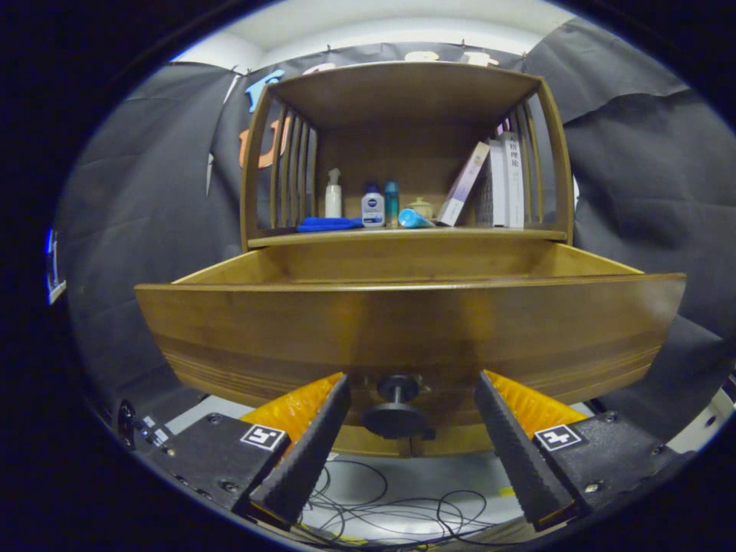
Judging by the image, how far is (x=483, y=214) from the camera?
1.809 ft

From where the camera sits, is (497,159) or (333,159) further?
(333,159)

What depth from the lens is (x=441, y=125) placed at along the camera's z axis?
580mm

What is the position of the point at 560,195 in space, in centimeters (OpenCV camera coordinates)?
(30.9, -16.1, 29.4)

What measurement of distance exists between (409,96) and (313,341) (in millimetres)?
619

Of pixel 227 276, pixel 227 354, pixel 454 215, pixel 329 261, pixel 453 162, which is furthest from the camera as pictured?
pixel 453 162

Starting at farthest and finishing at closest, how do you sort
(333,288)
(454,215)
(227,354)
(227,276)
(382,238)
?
(454,215)
(382,238)
(227,276)
(227,354)
(333,288)

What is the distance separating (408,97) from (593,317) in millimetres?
625

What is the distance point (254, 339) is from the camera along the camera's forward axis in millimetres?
150

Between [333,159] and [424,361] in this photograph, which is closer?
[424,361]

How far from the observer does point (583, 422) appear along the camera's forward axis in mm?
48

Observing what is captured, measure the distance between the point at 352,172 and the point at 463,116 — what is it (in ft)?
1.221

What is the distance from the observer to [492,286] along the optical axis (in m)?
0.114

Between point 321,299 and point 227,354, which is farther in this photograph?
point 227,354

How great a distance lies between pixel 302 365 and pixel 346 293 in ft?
0.228

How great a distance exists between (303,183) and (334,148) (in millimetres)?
183

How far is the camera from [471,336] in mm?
125

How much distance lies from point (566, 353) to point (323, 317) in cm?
16.1

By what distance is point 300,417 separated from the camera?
0.092m

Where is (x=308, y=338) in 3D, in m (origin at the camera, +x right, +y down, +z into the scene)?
(-0.037, 0.042, 0.141)

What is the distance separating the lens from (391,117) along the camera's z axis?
21.98 inches

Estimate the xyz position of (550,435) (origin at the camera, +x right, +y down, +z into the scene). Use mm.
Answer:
(60, 67, 50)

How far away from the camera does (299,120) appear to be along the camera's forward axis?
508mm
